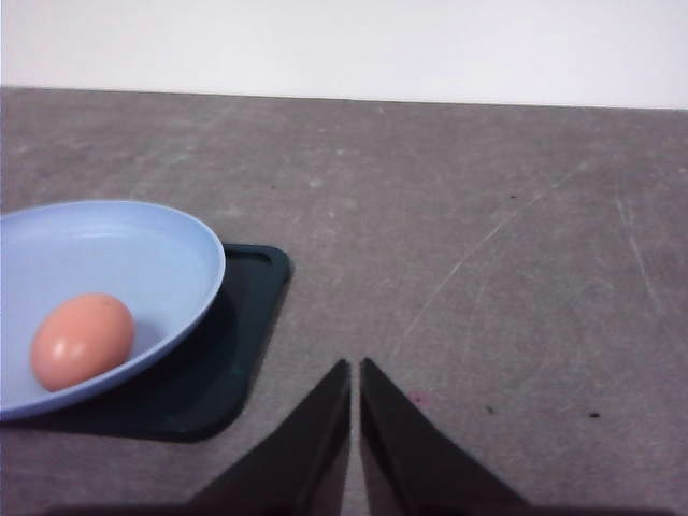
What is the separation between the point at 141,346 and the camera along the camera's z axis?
11.00 inches

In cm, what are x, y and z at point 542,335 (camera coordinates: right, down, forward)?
(11.7, 4.9, 30.2)

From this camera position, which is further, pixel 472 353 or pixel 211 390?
pixel 472 353

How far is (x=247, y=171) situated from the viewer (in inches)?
19.59

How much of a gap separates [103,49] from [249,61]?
0.209m

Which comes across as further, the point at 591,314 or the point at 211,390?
the point at 591,314

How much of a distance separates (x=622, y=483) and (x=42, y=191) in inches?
19.71

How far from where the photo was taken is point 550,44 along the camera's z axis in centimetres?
63.8

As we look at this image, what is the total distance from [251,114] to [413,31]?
0.788ft

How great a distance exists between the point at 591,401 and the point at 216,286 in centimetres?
21.8

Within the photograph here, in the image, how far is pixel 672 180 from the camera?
487 mm

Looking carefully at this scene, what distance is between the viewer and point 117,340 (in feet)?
0.808

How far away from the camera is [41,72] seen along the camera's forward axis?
71.5 cm

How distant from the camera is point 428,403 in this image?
0.259m

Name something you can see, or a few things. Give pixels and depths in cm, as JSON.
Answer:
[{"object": "plate", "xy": [118, 252], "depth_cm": 35.4}]

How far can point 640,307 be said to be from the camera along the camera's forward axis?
1.064ft

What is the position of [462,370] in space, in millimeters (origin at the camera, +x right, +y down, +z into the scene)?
(62, 65, 278)

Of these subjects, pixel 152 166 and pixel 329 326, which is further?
pixel 152 166
